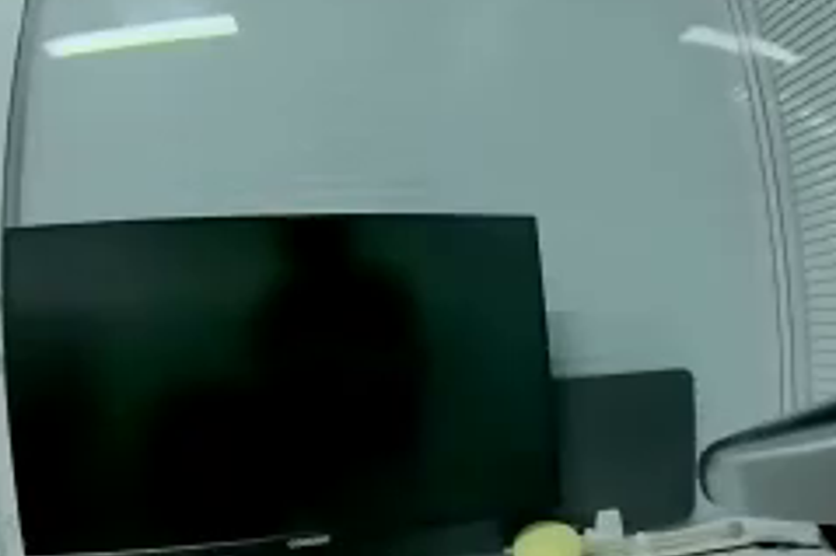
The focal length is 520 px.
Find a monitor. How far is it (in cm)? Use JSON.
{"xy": [337, 386], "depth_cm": 58.0}
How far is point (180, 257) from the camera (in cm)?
54.1
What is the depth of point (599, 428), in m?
0.74
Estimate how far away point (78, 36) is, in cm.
74.0
